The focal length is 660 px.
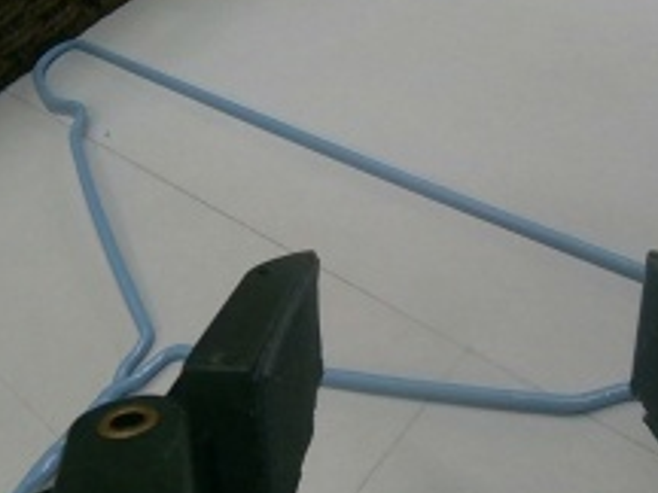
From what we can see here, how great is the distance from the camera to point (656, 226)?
0.646ft

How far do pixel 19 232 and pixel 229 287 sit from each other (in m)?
0.104

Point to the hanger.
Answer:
(388,174)

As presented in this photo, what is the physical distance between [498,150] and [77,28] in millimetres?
247

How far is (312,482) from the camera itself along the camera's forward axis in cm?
18.0

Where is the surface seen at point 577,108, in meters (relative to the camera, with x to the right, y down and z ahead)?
(0.093, -0.052, 0.239)

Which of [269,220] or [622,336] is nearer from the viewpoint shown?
[622,336]

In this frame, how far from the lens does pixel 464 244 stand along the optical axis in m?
0.215

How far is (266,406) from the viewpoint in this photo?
7.5 centimetres

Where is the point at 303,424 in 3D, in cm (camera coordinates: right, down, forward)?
(-0.3, 2.4, 8.9)

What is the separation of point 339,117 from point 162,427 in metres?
0.218

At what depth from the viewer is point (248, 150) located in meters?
0.277

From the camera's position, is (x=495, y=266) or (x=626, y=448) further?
(x=495, y=266)

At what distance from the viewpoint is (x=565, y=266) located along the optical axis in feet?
0.651

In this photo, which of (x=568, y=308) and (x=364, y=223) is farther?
(x=364, y=223)

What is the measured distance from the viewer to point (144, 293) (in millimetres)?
243

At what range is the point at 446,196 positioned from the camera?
0.228 metres

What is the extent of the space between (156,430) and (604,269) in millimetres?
161
